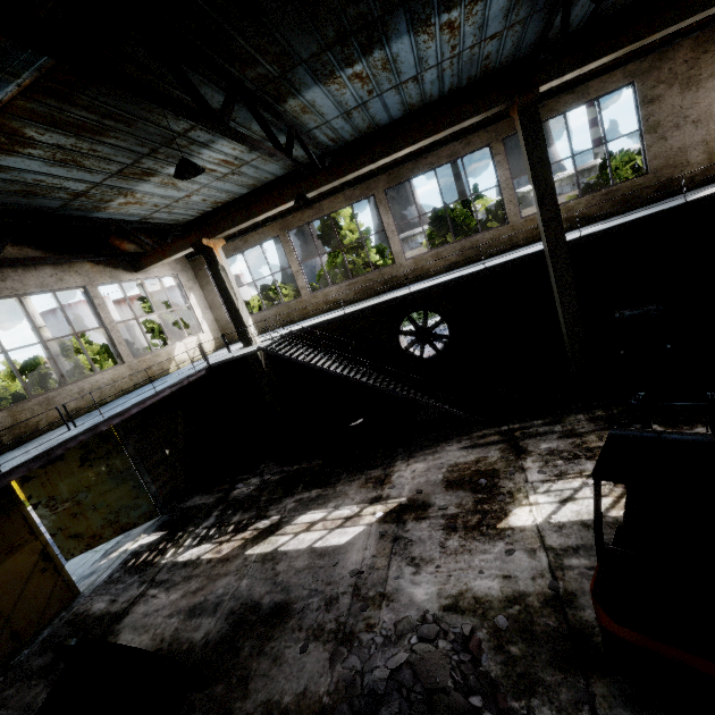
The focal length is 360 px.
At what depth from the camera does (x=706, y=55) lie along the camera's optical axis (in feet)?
33.2

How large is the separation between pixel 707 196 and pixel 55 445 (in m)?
15.9

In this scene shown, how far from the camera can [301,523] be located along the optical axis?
8.87 m

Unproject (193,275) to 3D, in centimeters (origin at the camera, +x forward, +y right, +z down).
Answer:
(1586, -716, -359)

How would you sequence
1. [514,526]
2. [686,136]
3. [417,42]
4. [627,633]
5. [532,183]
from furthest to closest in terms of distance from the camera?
[686,136]
[532,183]
[417,42]
[514,526]
[627,633]

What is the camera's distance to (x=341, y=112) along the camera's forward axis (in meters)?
10.5

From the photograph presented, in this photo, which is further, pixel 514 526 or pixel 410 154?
pixel 410 154

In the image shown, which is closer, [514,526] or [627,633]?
[627,633]

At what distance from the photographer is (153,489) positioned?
38.0 feet

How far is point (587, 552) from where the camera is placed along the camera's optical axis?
566 centimetres

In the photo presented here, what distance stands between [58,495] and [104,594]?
3758 millimetres

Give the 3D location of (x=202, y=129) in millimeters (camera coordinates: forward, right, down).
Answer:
(8851, -3772, -5538)

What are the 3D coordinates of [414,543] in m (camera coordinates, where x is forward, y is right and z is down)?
(7.04, 1.11, 3.60)

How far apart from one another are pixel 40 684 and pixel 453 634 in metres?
7.95

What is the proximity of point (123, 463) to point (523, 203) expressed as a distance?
61036 mm

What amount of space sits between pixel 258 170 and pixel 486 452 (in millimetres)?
11558

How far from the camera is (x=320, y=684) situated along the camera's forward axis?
513 centimetres

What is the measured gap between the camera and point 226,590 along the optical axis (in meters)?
7.57

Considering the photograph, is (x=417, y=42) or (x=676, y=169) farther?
(x=676, y=169)

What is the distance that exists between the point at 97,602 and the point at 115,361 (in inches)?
1293

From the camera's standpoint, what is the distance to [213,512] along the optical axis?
10900mm

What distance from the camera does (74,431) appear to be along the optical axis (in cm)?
789

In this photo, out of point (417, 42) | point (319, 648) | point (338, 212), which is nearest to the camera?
point (319, 648)
